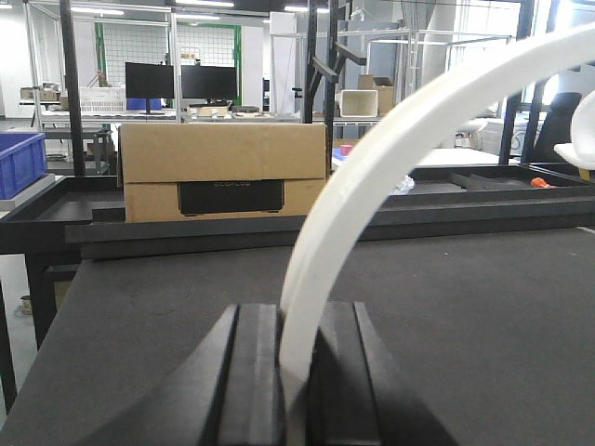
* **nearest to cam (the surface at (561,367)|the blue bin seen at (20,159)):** The surface at (561,367)
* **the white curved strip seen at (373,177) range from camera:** 3.2 inches
